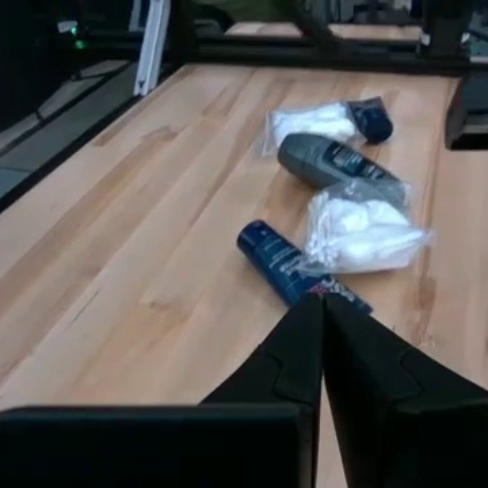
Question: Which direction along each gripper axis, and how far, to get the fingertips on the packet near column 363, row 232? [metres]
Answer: It's 0.042 m to the right, 0.046 m down and 0.192 m forward.

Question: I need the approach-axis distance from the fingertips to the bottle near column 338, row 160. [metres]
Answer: It's 0.267 m.

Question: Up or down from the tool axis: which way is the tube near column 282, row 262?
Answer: For pointing at the tube near column 282, row 262, the required vertical shift in the gripper's frame is down.

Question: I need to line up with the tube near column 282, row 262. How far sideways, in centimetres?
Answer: 1.3 cm to the left, approximately.

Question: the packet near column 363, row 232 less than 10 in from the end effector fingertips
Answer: yes

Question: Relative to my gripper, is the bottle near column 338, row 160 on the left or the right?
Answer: Right!

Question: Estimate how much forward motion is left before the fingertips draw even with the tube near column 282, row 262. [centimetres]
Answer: 18.0 cm more.

